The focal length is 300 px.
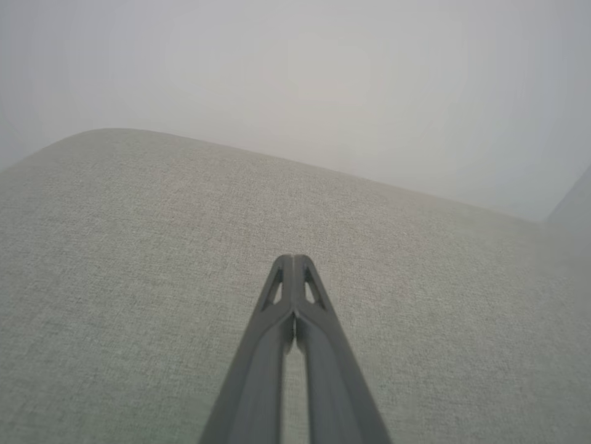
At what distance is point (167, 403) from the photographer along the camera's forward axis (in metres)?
0.167

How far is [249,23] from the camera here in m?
0.532

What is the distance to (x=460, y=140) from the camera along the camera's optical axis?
640mm

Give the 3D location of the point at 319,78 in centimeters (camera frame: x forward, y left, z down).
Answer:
(58.1, -4.8, -28.0)

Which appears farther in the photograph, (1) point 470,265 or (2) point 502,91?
(2) point 502,91

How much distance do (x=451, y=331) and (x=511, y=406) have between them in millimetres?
60

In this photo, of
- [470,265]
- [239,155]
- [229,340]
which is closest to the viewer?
[229,340]

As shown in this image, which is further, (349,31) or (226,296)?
(349,31)

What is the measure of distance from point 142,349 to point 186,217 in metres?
0.133

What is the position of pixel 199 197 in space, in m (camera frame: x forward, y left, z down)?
(0.321, 0.102, -0.027)

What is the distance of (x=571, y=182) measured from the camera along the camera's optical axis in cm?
68.4

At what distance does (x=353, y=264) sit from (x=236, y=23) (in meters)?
0.499

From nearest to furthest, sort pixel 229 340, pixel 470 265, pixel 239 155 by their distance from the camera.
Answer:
pixel 229 340 → pixel 470 265 → pixel 239 155

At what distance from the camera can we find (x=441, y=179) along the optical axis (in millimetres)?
693

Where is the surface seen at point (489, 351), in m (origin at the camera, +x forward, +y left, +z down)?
(0.237, -0.154, 0.102)

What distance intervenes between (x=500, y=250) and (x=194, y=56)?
59.8 cm

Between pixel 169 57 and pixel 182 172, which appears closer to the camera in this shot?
pixel 182 172

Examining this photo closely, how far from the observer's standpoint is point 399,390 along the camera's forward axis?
0.200 m

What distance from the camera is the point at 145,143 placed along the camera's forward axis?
425 millimetres

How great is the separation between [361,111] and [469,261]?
0.399 m

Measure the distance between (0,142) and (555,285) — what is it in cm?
106.0

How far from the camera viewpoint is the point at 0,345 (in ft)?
0.549

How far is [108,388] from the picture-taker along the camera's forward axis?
16.6 centimetres
